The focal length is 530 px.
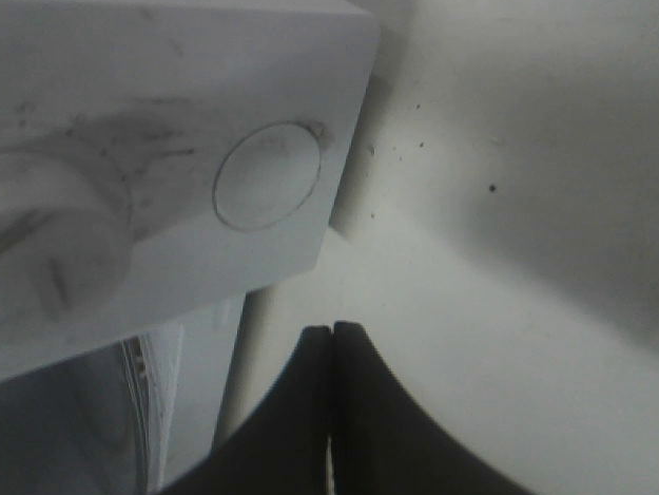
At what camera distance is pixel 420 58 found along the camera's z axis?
15.3cm

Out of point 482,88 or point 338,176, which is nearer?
point 482,88

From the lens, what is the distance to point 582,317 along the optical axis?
5.34 inches

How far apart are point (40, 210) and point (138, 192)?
0.030 metres

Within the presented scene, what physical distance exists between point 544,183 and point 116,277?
104 millimetres

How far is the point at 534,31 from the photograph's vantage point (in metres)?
0.126

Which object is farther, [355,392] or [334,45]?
[334,45]

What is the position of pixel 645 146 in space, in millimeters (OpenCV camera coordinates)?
(68, -22, 114)

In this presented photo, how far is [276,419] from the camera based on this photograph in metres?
0.080

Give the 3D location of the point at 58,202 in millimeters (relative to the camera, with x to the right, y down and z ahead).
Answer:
(-47, -8, 93)

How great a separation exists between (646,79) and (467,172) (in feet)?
0.165

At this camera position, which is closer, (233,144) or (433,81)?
(233,144)

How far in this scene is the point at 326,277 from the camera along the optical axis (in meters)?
0.215

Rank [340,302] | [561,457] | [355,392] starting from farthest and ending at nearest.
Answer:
[340,302], [561,457], [355,392]

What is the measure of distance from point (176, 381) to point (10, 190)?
0.170 metres

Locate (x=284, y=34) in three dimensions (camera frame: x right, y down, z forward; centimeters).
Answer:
(-1.0, -4.9, 12.0)

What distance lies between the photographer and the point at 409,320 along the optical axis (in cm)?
18.4

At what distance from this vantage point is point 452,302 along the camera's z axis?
0.167 metres

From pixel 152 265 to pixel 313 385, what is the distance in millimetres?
67

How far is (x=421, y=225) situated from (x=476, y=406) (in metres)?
0.060

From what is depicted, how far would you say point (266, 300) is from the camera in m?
0.256

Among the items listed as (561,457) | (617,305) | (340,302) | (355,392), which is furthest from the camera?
(340,302)

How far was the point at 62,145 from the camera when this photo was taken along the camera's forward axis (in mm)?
102
